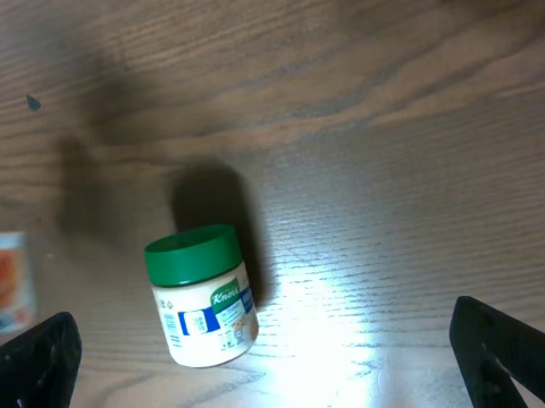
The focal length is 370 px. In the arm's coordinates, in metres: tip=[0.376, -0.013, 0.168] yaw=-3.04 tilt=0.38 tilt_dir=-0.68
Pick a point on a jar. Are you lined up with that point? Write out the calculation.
Jar: at (194, 261)
Going straight down, the gripper lands at: (324, 212)
Error right in the image ~ -0.074 m
Error up in the image ~ -0.025 m
Image right, in the arm's axes = (cos(yaw), sin(yaw)) = (cos(-3.04), sin(-3.04)) = (-0.995, -0.101)
Image up, in the arm's axes = (-sin(yaw), cos(yaw)) = (0.101, -0.995)
Move = error right * image right + error up * image up = -0.074 * (-0.995, -0.101) + (-0.025) * (0.101, -0.995) = (0.071, 0.032) m
Goal = tip + move = (0.376, -0.013) + (0.071, 0.032) = (0.447, 0.019) m
Length of the move = sqrt(0.071**2 + 0.032**2) = 0.078 m
Lined up (within 0.02 m)? 0.078 >= 0.02, so no
